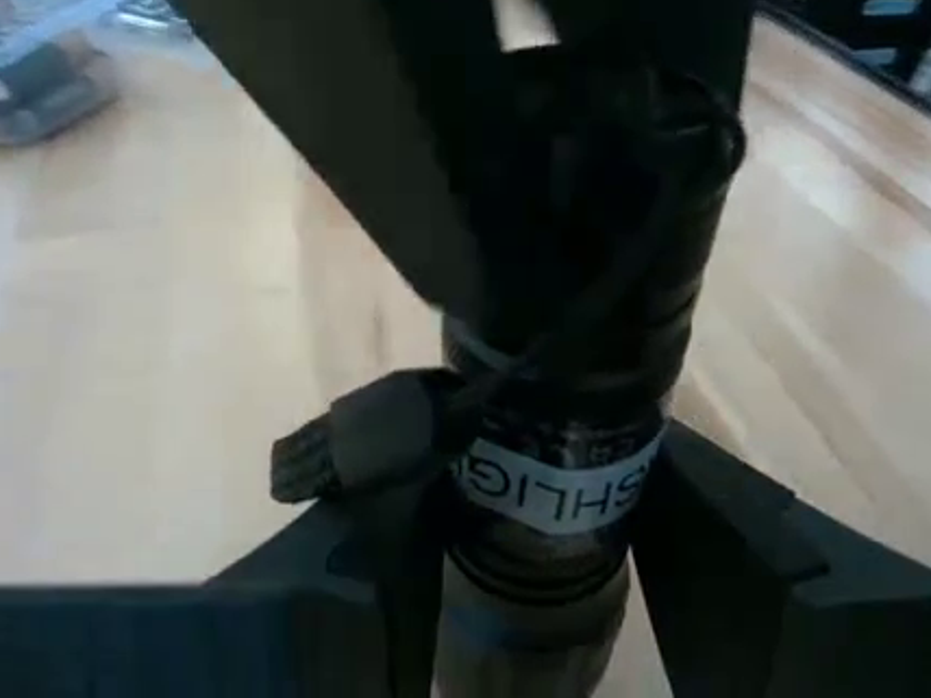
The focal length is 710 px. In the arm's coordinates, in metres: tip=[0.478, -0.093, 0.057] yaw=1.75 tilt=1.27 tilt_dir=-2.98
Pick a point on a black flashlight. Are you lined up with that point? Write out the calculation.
Black flashlight: pixel (564, 438)
Going straight down, the gripper lands at: (509, 609)
Gap right in the image: about -0.003 m
Gap up in the image: about -0.026 m, ignoring height (the point only appears above the landing spot because of the viewpoint)
Image right, in the arm's axes = (cos(yaw), sin(yaw)) = (cos(1.75), sin(1.75)) = (-0.178, 0.984)
Image up, in the arm's axes = (-sin(yaw), cos(yaw)) = (-0.984, -0.178)
Move = gap right * image right + gap up * image up = -0.003 * (-0.178, 0.984) + (-0.026) * (-0.984, -0.178) = (0.026, 0.002) m
Target = tip + move = (0.478, -0.093) + (0.026, 0.002) = (0.504, -0.091) m
Length of the move = sqrt(0.026^2 + 0.002^2) = 0.026 m
Lined up (within 0.02 m)? 0.026 >= 0.02, so no
